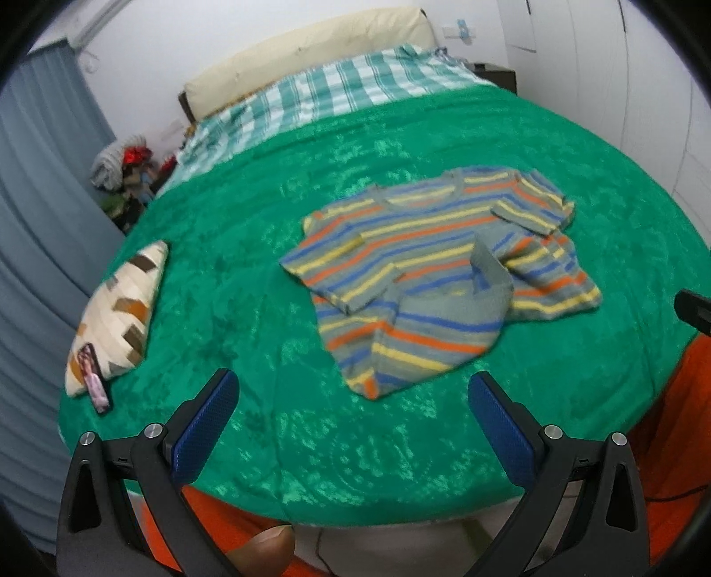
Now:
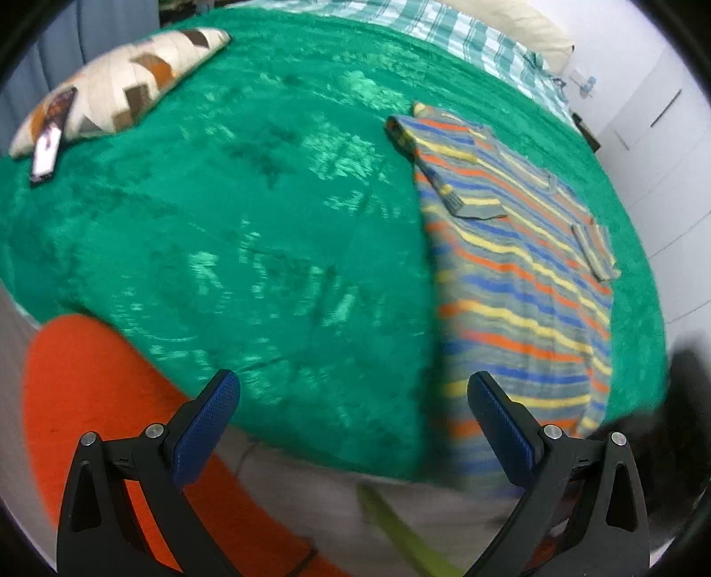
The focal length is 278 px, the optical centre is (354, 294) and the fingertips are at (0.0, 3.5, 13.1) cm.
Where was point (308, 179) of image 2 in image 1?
[247, 357]
